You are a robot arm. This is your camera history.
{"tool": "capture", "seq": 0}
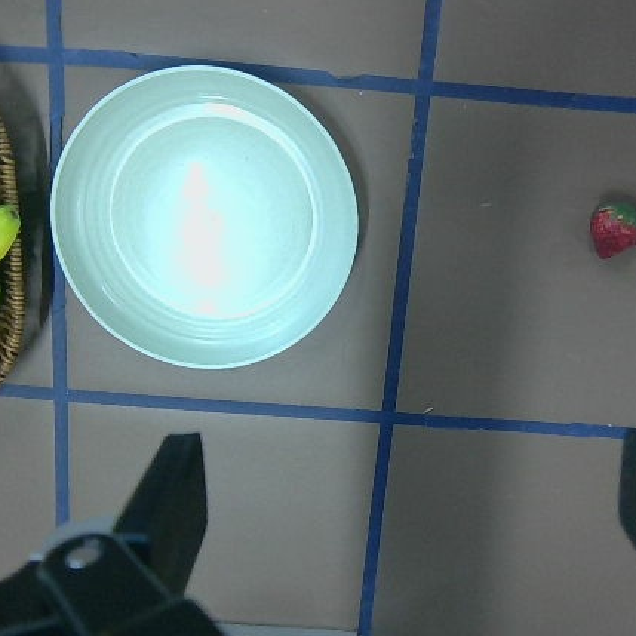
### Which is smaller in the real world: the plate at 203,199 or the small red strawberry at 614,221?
small red strawberry

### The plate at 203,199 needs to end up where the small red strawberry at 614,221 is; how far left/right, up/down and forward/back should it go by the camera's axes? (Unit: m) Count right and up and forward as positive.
[0.271, -0.015, -0.007]

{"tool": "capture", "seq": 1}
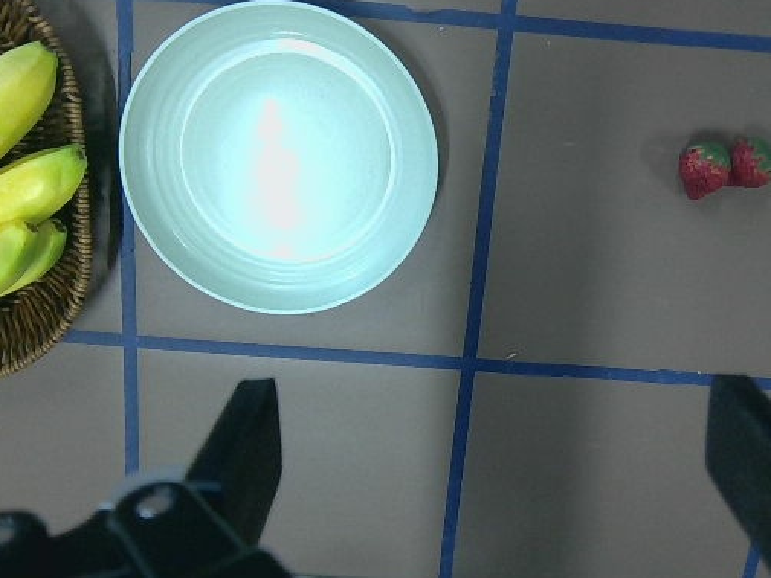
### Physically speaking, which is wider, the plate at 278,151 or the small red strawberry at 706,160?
plate

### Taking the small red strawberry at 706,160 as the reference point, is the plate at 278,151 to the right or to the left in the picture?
left

